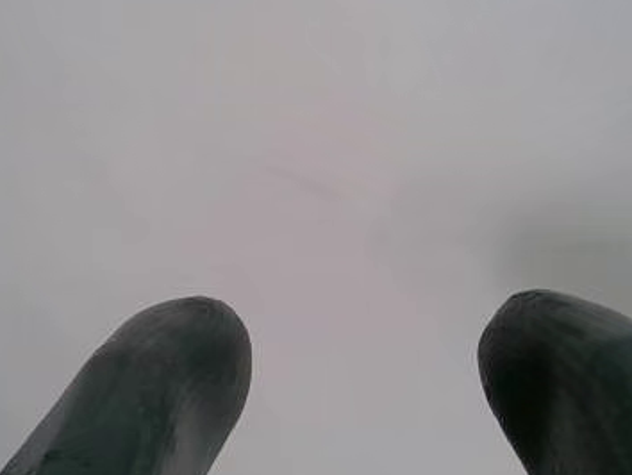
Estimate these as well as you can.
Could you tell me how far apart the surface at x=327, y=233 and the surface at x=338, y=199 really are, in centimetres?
1.0
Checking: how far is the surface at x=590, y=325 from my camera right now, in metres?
0.079
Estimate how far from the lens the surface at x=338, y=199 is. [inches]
7.4
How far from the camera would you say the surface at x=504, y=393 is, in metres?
0.093
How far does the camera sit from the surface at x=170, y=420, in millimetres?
67
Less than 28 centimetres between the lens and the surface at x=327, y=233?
Yep
